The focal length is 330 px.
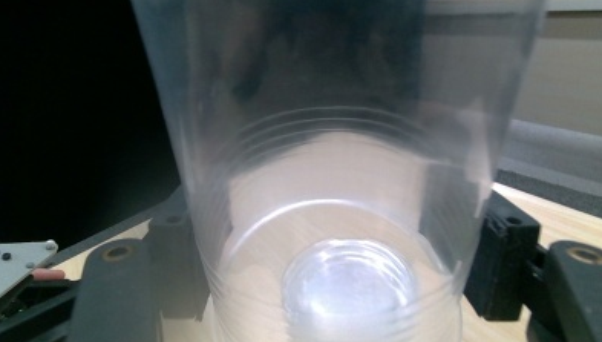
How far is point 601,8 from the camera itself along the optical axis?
1.130 m

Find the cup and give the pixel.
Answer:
(340,172)

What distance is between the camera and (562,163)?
4.779 feet

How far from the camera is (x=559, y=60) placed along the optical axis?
1279 mm

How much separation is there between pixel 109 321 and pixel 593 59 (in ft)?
5.359

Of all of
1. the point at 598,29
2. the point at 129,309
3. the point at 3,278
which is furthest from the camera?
the point at 598,29

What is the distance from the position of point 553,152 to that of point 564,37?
0.495 meters

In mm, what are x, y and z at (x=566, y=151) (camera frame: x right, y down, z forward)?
(1132, -86, 1425)

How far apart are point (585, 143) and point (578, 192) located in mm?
224

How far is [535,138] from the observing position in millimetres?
1509

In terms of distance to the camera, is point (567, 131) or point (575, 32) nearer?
point (575, 32)

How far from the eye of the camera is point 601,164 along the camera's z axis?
4.384 feet

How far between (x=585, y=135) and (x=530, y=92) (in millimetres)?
264

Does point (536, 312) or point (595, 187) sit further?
point (595, 187)

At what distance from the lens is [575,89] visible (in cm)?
128.3

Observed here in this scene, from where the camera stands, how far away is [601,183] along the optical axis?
1.359 meters

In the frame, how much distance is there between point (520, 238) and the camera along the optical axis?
7.0 cm

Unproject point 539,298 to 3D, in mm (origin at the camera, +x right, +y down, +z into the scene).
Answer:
(49, 26, 68)
